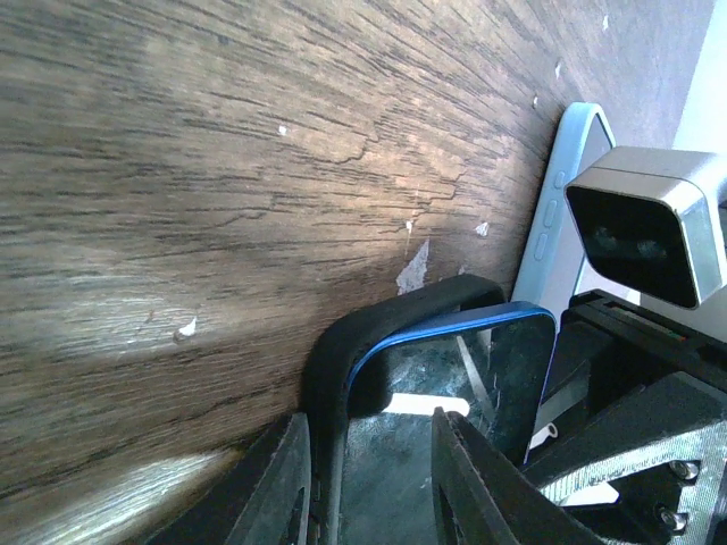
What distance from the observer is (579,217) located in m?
0.15

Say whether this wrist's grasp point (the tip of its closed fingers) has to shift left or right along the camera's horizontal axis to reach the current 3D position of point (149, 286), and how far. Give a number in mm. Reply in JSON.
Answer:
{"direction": "left", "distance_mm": 31}

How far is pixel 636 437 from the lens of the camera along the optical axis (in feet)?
0.41

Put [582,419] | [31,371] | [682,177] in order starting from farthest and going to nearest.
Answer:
[582,419], [682,177], [31,371]

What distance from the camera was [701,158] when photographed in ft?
0.40

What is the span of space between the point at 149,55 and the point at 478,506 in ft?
0.24

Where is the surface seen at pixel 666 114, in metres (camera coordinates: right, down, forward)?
(0.313, -0.170, 0.462)

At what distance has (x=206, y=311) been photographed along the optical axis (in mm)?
71

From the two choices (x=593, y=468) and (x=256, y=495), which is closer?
(x=256, y=495)

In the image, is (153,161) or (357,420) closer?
(153,161)

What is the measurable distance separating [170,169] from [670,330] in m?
0.17

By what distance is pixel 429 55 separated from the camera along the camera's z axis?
0.333 feet

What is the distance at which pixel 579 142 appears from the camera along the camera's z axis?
179 mm

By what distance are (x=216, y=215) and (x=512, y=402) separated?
0.10 m

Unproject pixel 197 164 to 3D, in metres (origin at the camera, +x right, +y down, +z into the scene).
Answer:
(-0.024, -0.016, 0.063)

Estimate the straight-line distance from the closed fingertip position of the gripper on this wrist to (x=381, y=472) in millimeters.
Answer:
18

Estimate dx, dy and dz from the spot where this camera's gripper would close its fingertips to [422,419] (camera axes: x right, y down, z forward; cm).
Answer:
(1.3, 0.1, 1.7)

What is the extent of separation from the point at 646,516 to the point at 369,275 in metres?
0.13

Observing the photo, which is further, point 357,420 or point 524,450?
point 524,450

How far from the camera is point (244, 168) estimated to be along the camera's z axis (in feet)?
0.23

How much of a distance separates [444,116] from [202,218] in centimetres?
7.2

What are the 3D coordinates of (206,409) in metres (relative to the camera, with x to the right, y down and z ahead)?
(-0.028, 0.023, 0.076)

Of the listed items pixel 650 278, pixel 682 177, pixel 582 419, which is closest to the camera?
pixel 682 177

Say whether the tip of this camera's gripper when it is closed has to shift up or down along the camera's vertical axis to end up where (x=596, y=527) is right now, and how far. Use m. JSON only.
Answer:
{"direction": "down", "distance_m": 0.045}

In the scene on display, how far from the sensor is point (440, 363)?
107 mm

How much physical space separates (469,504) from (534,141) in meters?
0.14

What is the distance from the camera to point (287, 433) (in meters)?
0.08
